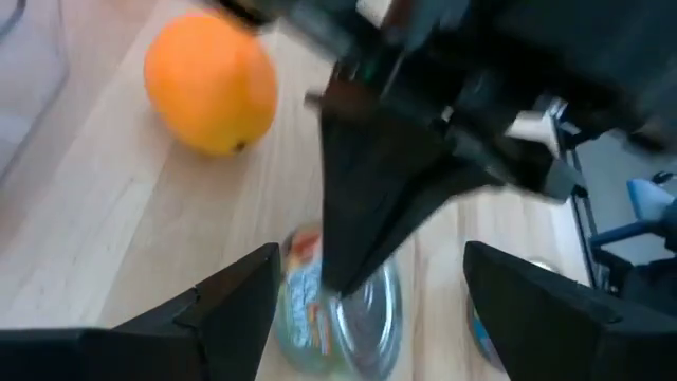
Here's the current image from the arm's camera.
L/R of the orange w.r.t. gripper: Left.
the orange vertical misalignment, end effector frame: Up 0.056 metres.
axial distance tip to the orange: 0.083 metres.
